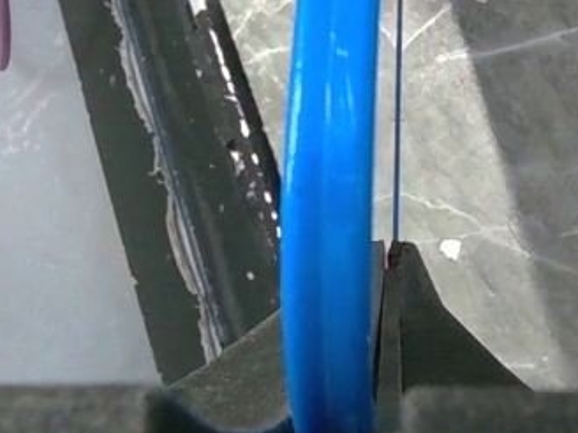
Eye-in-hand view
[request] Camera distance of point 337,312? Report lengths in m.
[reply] around 0.064m
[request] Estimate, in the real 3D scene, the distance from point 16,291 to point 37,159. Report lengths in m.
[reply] around 0.091m
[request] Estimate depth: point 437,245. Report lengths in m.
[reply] around 0.318m
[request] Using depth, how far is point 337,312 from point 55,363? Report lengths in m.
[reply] around 0.483m
